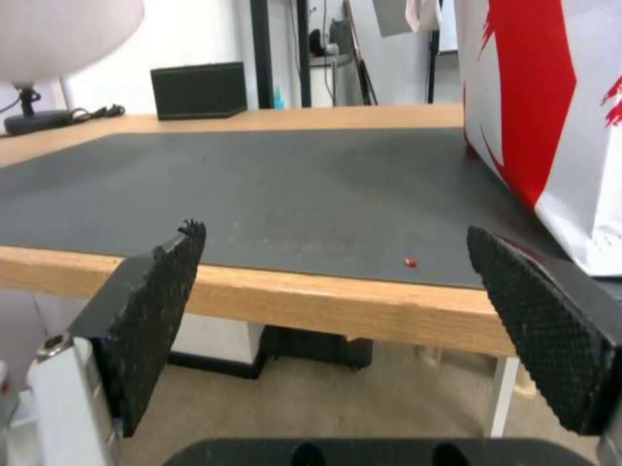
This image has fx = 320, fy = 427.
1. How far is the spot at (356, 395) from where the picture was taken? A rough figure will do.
1.11 meters
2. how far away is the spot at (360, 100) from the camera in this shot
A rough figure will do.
2.98 meters
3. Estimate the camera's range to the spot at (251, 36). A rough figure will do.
1.08 meters
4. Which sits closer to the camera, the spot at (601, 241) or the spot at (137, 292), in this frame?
the spot at (137, 292)
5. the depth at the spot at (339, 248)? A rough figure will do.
0.26 meters
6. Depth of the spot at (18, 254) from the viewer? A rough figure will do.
0.29 meters
